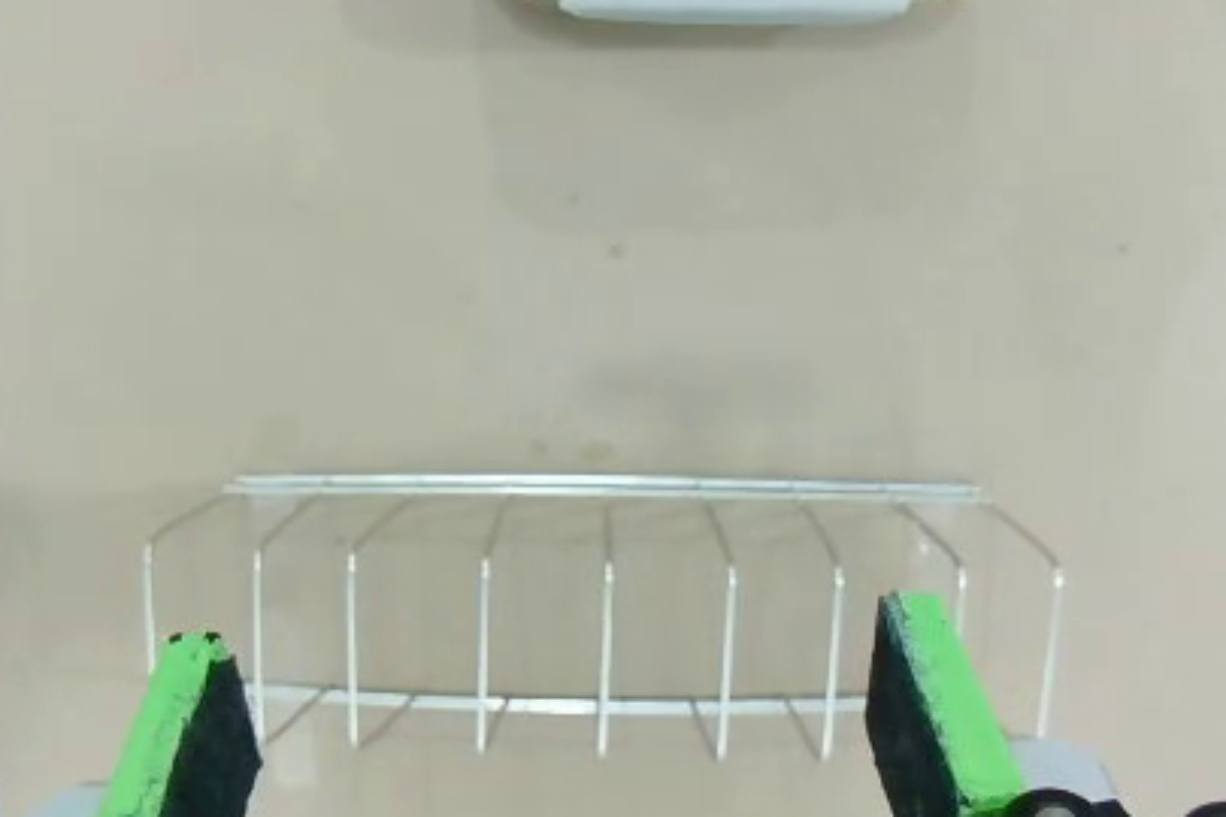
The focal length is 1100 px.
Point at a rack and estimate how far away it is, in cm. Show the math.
Position in the image: (494, 597)
Edges: (600, 755), (605, 477)
Apparent size = √((605 − 600)² + (755 − 477)²) = 278 px
Real size ≈ 11.4 cm
Depth = focal length × real size / apparent size = 1100 × 11.4 / 278 = 45.1 cm
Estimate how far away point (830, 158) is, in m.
0.426
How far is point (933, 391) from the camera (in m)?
0.425
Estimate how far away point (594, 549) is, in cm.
43.0
